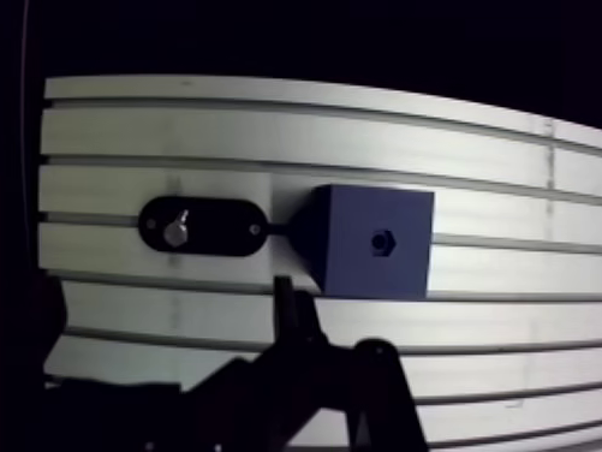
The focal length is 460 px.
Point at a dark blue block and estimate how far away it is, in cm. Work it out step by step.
Pixel: (361, 226)
Edge pixels: (355, 297), (362, 187)
Span in the image = sqrt((362 - 355)^2 + (297 - 187)^2) = 110 px
Real span ≈ 7.4 cm
Distance from the camera = focal length * real span / span in the image = 460 * 7.4 / 110 = 30.9 cm
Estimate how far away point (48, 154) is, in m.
0.369
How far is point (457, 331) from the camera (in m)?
0.379
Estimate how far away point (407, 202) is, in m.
0.300
